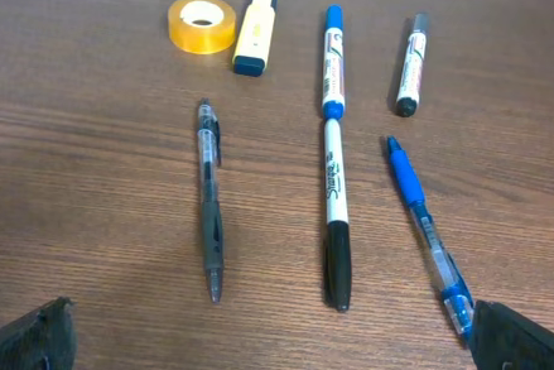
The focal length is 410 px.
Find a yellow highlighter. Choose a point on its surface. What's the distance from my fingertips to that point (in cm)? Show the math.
Where the fingertips would meet: pixel (275, 321), depth: about 9.5 cm
Yellow highlighter: pixel (250, 58), depth: about 31.2 cm
Forward = object depth - fingertip depth = 31.2 - 9.5 = 21.7 cm
Right of the fingertips: about -2.0 cm
Down from the fingertips: about -12.1 cm
Distance = sqrt(forward^2 + right^2 + down^2) = sqrt(21.7^2 + (-2.0)^2 + (-12.1)^2) = 24.9 cm
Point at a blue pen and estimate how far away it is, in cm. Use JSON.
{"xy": [454, 294], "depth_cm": 21.8}
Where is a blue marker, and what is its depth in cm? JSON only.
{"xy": [335, 52], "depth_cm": 32.7}
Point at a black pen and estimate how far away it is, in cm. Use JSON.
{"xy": [208, 134], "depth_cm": 26.8}
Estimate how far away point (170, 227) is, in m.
0.231
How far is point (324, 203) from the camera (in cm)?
25.4
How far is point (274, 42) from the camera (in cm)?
35.1
